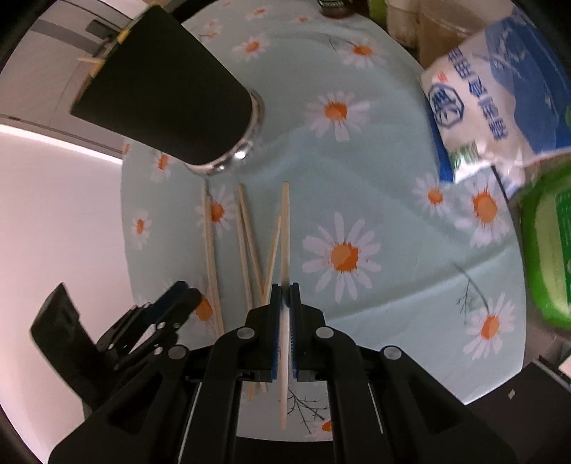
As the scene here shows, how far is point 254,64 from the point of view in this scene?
8.54 inches

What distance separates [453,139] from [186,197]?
27.4 cm

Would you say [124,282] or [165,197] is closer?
[165,197]

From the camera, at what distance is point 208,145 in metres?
0.18

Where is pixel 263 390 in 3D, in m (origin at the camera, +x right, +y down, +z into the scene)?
(-0.021, 0.159, 0.186)

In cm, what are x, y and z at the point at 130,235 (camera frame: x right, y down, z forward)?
(-23.6, -0.2, 27.9)

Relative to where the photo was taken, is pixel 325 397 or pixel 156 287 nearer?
pixel 325 397

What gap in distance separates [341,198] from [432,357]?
15.9 centimetres

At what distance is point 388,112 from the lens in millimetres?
158

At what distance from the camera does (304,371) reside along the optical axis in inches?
2.57

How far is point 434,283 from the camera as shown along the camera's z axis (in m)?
0.14

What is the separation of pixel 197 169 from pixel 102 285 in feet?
4.36

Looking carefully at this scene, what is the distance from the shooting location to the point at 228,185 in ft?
0.70

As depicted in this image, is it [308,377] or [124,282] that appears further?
[124,282]

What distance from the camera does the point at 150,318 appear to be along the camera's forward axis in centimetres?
17.7

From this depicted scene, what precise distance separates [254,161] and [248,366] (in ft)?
0.60

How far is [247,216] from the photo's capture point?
0.660 ft

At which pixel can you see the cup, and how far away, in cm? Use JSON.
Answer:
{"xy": [168, 99], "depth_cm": 11.7}
